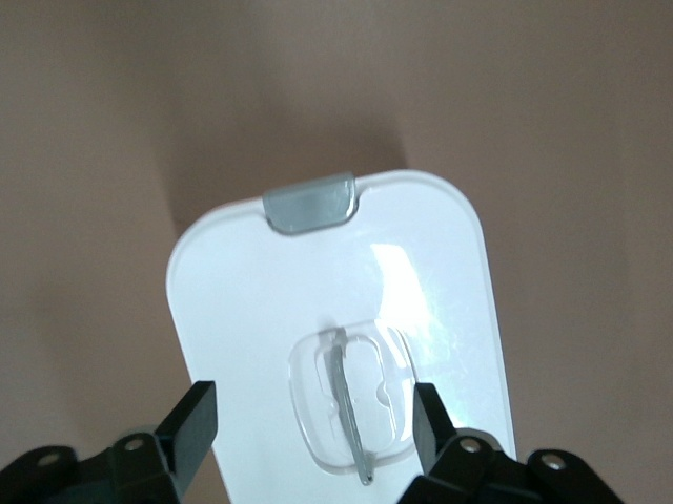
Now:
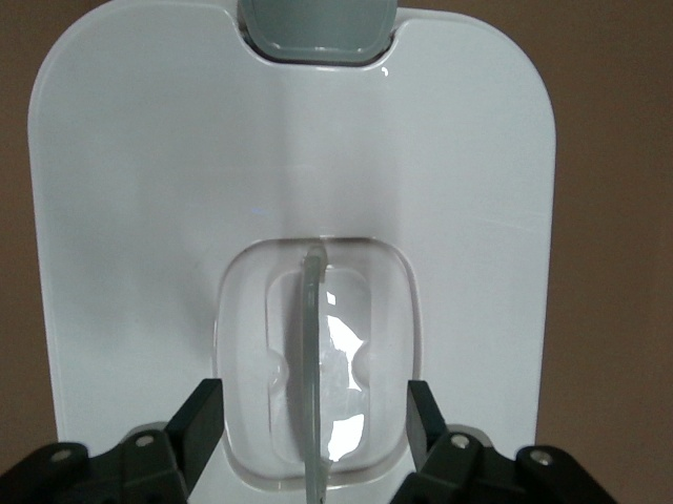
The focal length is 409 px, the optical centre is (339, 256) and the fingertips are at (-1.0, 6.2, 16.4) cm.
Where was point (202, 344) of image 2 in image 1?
[285, 396]
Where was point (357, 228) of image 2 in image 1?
[362, 316]
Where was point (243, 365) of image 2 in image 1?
[311, 405]
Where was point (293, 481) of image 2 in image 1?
[353, 467]
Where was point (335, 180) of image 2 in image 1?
[343, 291]
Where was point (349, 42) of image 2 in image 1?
[331, 212]
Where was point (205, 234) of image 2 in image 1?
[274, 337]
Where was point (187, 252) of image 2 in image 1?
[266, 348]
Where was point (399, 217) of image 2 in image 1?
[387, 304]
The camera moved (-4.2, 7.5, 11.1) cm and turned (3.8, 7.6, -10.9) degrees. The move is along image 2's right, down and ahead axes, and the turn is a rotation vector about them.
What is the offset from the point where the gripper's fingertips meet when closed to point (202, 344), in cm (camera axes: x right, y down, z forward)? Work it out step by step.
In image 1: (285, 396)
Lens distortion: small
Corrected for the turn = (285, 396) rotated by (-3.8, -7.6, 10.9) degrees = (197, 413)
Shift in y = 413 − 344 = 69 px
Pixels from centre = 413 − 256 = 157 px
Depth = (focal length × move down − pixels from centre × move ahead) / shift = (409 × 7.5 − 157 × 11.1) / 69 = (3067.5 − 1742.7) / 69 = 1324.8 / 69 = 19.2 cm
Right of the camera = (x − centre x) × depth / focal length = (202 − 339) × 19.2 / 409 = -6.4 cm
Down from the camera = (y − centre y) × depth / focal length = (344 − 256) × 19.2 / 409 = 4.1 cm
Offset = (right, down, depth) − fingertips = (-6.4, 4.1, 19.2) − (-1.0, 6.2, 16.4) = (-5.4, -2.1, 2.8) cm
Between the fingers? no
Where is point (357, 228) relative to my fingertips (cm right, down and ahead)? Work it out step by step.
In image 1: (362, 316)
Lens distortion: small
Corrected for the turn = (362, 316) rotated by (-3.8, -7.6, 10.9) degrees = (293, 342)
Shift in y = 342 − 228 = 114 px
Pixels from centre = 342 − 256 = 86 px
Depth = (focal length × move down − pixels from centre × move ahead) / shift = (409 × 7.5 − 86 × 11.1) / 114 = (3067.5 − 954.6) / 114 = 2112.9 / 114 = 18.5 cm
Right of the camera = (x − centre x) × depth / focal length = (357 − 339) × 18.5 / 409 = 0.8 cm
Down from the camera = (y − centre y) × depth / focal length = (228 − 256) × 18.5 / 409 = -1.3 cm
Offset = (right, down, depth) − fingertips = (0.8, -1.3, 18.5) − (-1.0, 6.2, 16.4) = (1.8, -7.5, 2.1) cm
Between the fingers? no
